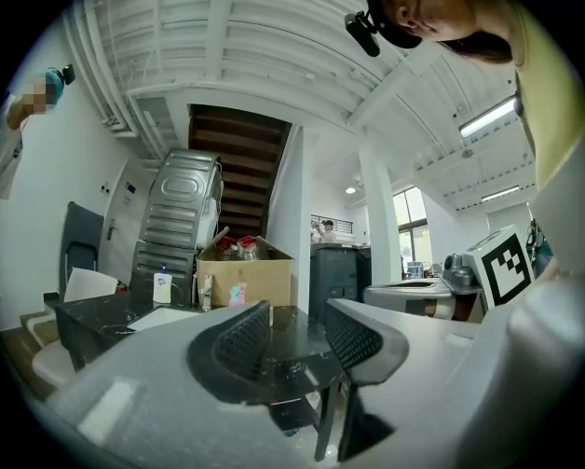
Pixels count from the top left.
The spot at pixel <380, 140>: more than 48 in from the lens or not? yes
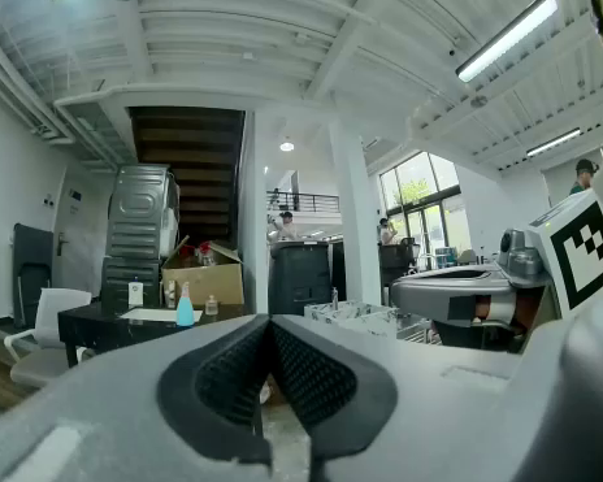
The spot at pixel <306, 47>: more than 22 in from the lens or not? yes
